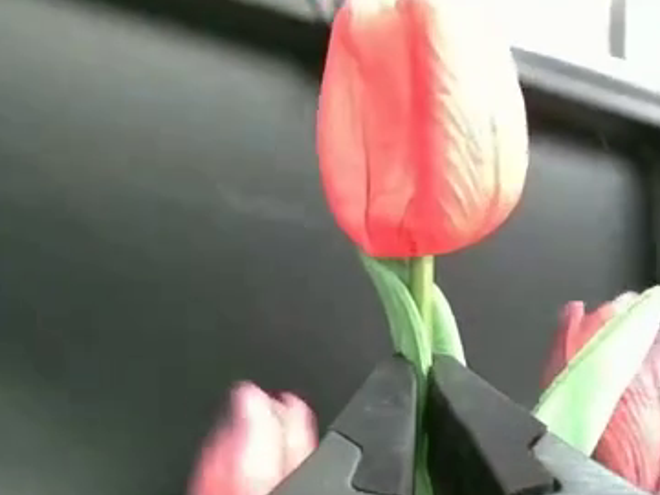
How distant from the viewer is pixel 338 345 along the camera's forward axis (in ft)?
0.66

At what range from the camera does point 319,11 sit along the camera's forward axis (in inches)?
9.52

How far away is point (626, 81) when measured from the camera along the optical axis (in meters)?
0.26

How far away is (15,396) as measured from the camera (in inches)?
7.04

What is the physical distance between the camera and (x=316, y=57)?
24.1 cm

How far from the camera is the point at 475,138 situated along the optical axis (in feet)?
0.33

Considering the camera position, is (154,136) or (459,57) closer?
(459,57)

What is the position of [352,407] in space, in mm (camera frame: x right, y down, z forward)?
(3, 22, 82)

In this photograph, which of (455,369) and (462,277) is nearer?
(455,369)

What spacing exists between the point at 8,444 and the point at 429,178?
148 millimetres

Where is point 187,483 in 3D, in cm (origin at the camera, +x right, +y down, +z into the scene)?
(-4.2, 7.0, 17.7)

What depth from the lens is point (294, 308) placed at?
20.3cm

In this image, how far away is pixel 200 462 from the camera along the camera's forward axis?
17.5cm

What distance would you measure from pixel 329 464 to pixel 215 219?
0.503 ft

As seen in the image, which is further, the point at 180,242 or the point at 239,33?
the point at 239,33

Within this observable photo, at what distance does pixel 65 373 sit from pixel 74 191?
6.1cm

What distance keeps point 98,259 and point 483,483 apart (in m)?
0.16
